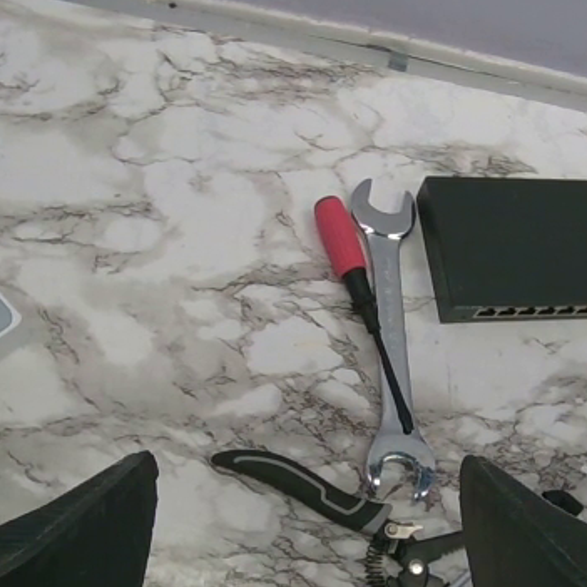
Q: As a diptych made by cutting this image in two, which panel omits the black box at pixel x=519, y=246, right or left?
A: left
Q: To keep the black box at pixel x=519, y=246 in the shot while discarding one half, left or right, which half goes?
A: left
